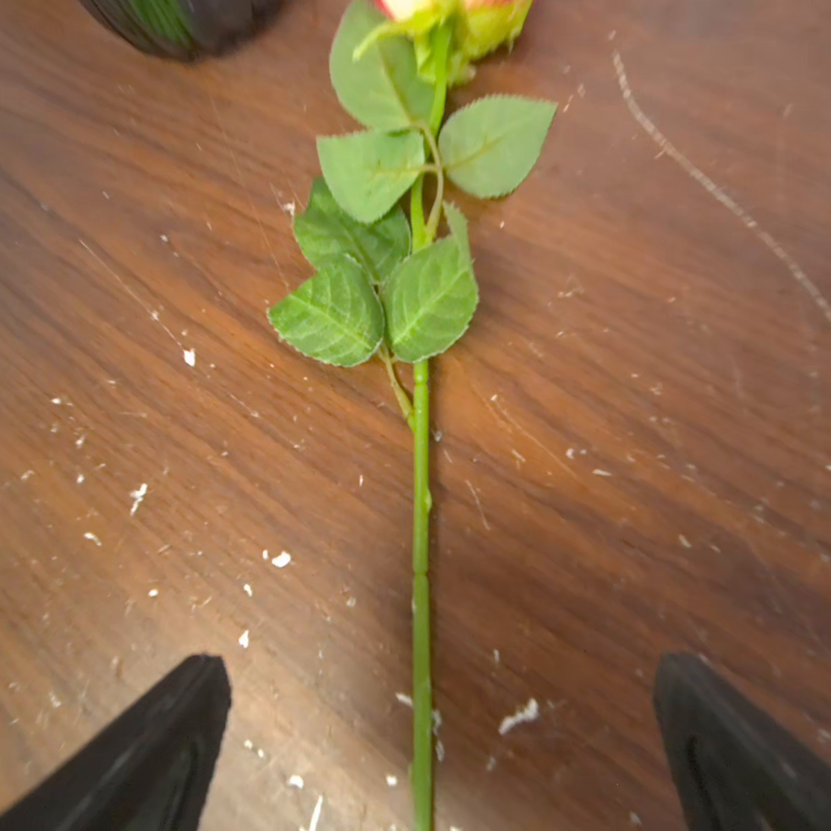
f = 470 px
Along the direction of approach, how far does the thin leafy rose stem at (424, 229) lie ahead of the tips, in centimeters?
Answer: Roughly 11.4 cm.
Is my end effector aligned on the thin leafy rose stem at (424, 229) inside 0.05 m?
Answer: no
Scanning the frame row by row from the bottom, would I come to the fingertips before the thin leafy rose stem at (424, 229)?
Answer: Yes.
